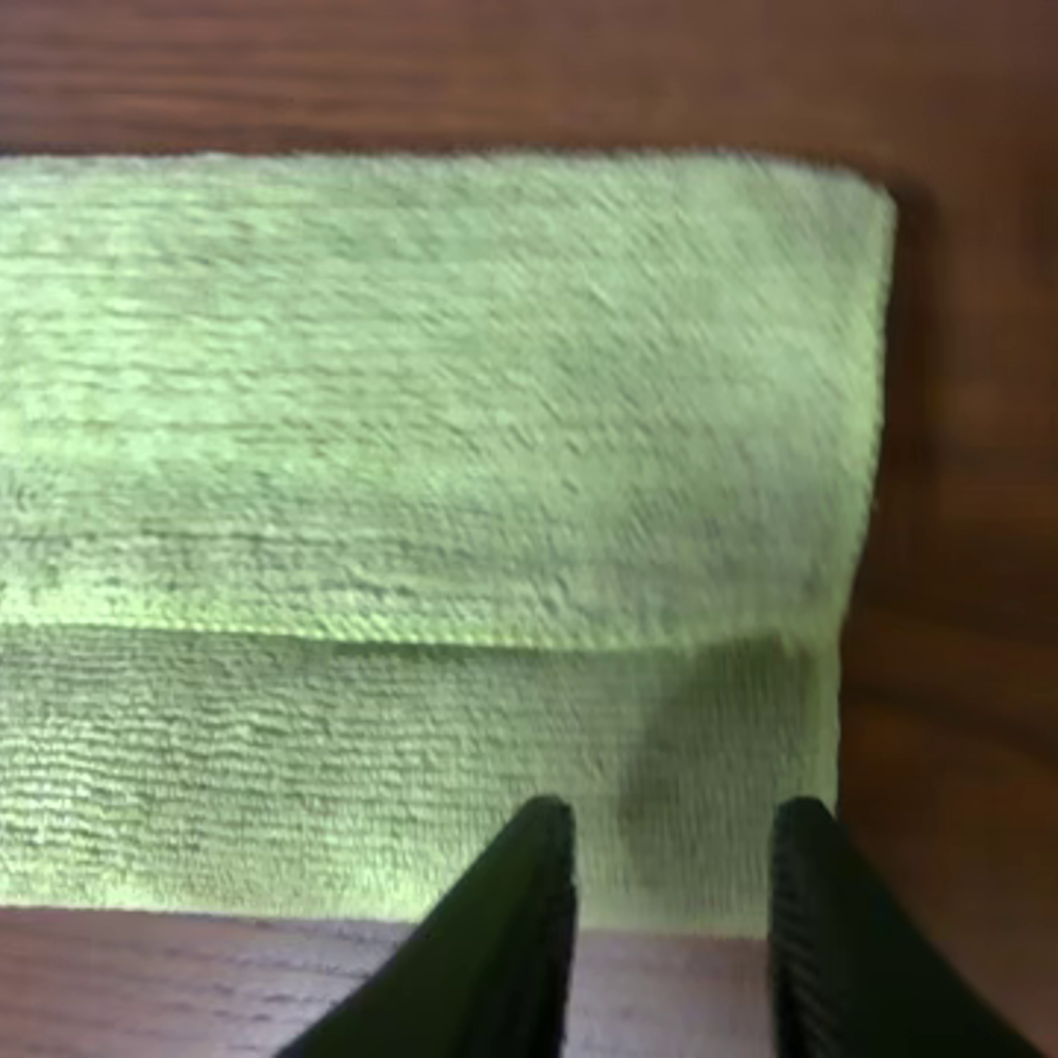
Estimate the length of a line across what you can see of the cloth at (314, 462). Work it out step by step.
True size ≈ 10.1 cm
Endpoints: (314, 160), (314, 915)
Apparent size = 915 - 160 = 755 px
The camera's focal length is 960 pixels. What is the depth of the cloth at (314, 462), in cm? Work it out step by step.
Depth = focal length * true size / apparent size = 960 * 10.1 / 755 = 12.8 cm
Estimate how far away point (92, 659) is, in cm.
13.2
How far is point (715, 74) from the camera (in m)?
0.167
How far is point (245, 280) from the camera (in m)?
0.128
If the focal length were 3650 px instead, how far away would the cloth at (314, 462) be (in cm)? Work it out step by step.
Depth = focal length * true size / apparent size = 3650 * 10.1 / 755 = 48.8 cm
